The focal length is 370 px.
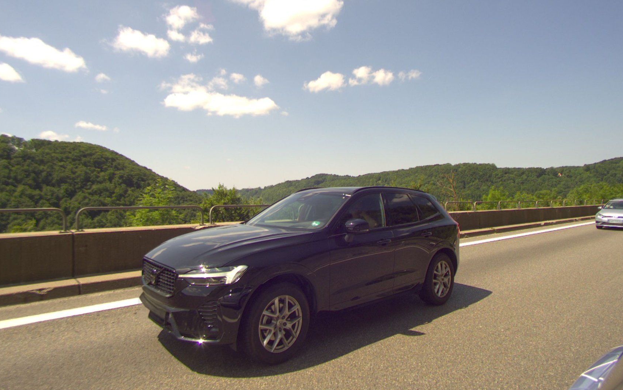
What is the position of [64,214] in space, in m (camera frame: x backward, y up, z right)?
(-5.98, -0.32, -4.13)

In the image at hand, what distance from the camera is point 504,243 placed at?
11.9 meters

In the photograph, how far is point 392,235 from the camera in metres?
4.45

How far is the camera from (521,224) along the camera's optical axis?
670 inches

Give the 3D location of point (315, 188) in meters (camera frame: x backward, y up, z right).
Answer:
(-5.32, 0.10, 0.06)

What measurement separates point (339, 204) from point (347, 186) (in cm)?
55

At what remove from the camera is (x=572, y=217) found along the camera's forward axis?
22.3 m

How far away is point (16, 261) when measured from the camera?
5461mm

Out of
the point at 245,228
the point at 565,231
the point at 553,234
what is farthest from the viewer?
the point at 565,231

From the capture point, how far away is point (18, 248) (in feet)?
18.1

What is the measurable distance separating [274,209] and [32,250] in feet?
12.8

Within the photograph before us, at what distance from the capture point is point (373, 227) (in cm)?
409

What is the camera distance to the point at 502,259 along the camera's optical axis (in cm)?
890

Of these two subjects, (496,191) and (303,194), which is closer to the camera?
(303,194)

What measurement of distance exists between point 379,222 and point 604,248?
9781 mm

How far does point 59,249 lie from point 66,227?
1.34 feet

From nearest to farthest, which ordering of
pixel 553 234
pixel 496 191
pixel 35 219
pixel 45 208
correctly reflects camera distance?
pixel 45 208, pixel 35 219, pixel 553 234, pixel 496 191

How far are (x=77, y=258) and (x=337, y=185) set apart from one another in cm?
450

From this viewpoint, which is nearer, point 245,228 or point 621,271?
point 245,228

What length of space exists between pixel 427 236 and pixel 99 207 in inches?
219

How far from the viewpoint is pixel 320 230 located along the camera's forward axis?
149 inches

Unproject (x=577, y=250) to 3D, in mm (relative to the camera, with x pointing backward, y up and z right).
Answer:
(-10337, -1465, 7341)

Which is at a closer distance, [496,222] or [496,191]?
[496,222]
